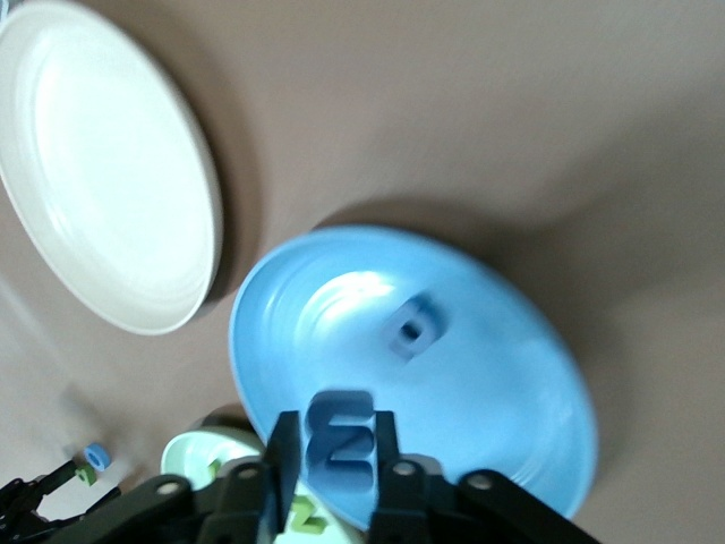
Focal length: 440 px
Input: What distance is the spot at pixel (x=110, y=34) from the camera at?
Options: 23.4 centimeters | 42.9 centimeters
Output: 23.4 centimeters
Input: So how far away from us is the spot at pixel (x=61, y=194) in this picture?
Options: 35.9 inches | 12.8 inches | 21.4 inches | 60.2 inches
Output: 12.8 inches
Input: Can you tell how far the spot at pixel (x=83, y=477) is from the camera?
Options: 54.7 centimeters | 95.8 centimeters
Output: 54.7 centimeters
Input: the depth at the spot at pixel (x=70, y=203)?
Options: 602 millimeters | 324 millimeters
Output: 324 millimeters
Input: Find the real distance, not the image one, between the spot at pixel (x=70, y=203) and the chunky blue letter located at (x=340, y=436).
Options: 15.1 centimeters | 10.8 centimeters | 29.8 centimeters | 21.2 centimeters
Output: 29.8 centimeters
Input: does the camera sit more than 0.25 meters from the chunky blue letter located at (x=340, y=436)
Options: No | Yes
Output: No
